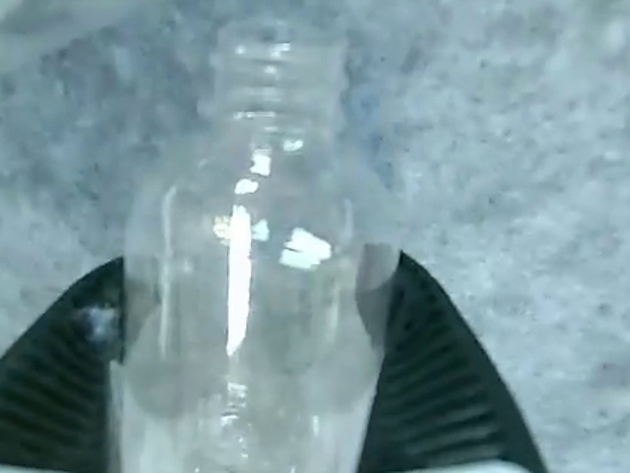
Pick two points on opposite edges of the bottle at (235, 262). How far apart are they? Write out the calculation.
Actual span ≈ 4.6 cm
Edge pixels: (125, 260), (394, 267)
Span in pixels = √((394 - 125)² + (267 - 260)²) = 269 px
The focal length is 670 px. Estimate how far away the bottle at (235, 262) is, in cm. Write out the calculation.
Depth = focal length × actual span / span in pixels = 670 × 4.6 / 269 = 11.5 cm
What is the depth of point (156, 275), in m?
0.113
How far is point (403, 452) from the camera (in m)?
0.081
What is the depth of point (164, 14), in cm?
10.9
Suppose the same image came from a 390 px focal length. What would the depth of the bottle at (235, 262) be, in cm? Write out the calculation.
Depth = focal length × actual span / span in pixels = 390 × 4.6 / 269 = 6.7 cm
